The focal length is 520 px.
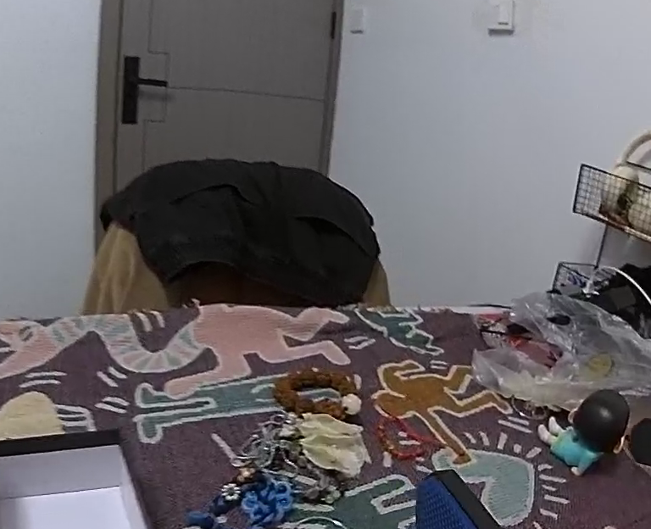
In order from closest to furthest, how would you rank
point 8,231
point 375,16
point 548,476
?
1. point 548,476
2. point 8,231
3. point 375,16

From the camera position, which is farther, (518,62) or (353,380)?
(518,62)

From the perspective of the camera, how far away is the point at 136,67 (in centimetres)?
159.6

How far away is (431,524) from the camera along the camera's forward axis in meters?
0.109

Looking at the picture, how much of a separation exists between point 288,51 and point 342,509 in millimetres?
1763

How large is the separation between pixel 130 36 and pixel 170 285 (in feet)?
3.882

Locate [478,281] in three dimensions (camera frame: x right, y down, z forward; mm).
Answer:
(417, 36, 1374)

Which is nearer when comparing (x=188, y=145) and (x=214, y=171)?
(x=214, y=171)

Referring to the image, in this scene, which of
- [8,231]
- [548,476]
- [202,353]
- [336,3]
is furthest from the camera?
[336,3]

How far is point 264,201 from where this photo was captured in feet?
2.960

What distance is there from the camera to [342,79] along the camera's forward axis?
1.927m

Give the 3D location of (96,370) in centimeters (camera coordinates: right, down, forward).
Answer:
(-24.4, 11.2, 51.2)

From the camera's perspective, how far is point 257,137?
189.8 centimetres

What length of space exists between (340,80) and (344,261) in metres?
1.248

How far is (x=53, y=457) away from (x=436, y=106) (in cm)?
141.9

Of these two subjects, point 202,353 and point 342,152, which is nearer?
point 202,353

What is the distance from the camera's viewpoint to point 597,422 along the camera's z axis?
46.4 cm

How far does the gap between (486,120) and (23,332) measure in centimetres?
120.4

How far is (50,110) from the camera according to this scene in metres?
1.509

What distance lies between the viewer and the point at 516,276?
4.107ft

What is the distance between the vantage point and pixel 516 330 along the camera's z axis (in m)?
0.806

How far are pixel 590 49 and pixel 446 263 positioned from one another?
73.5 cm

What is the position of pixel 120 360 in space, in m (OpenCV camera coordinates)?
(-0.225, 0.106, 0.538)
